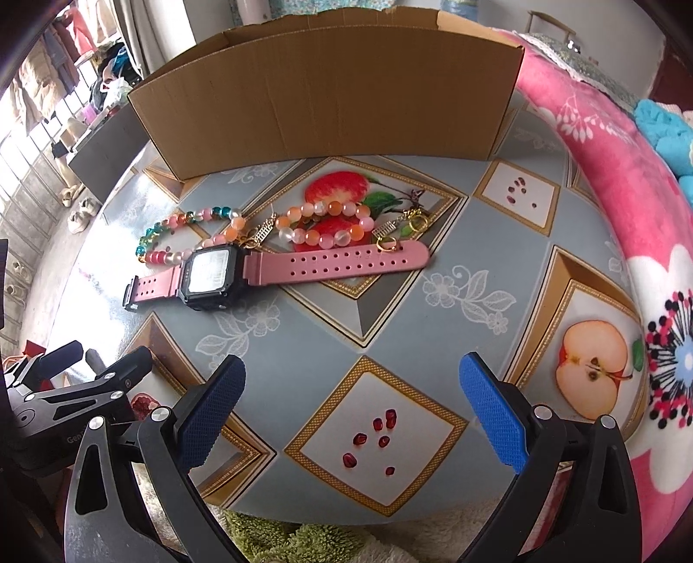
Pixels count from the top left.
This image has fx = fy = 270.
Say how far the table at column 390, row 321 is from the open cardboard box at column 329, row 108.
A. 25.8 cm B. 14.8 cm
B
Out of pixel column 321, row 395 and the open cardboard box at column 329, row 108, which one is the farther away?
A. pixel column 321, row 395 B. the open cardboard box at column 329, row 108
B
Which is closest to the camera between pixel column 451, row 440 and pixel column 282, row 360?
A. pixel column 451, row 440 B. pixel column 282, row 360
A
Along the viewing direction, how far away is the table at column 390, row 321?
A. 26.8 cm B. 14.1 cm
B
